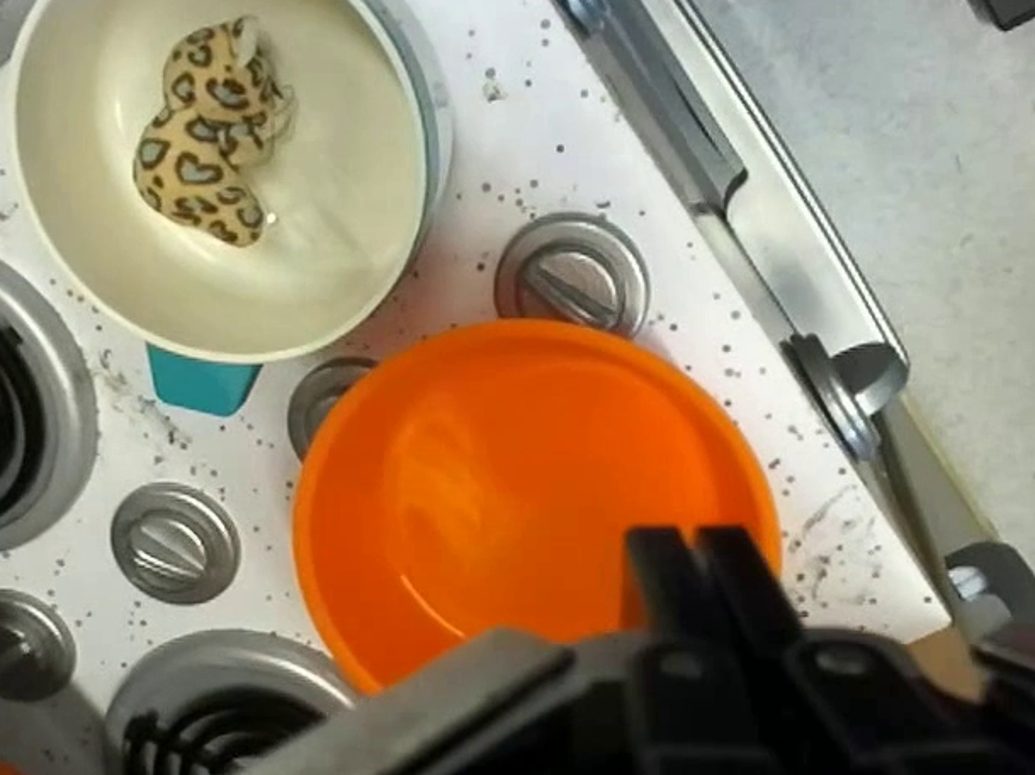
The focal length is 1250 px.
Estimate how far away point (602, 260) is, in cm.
42.8
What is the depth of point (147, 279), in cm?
40.5
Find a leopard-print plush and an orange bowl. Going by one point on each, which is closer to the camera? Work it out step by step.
Leopard-print plush: at (213, 133), depth ≈ 37.9 cm
Orange bowl: at (522, 439), depth ≈ 44.8 cm
Depths: 37.9 < 44.8
Answer: leopard-print plush
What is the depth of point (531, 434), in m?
0.447
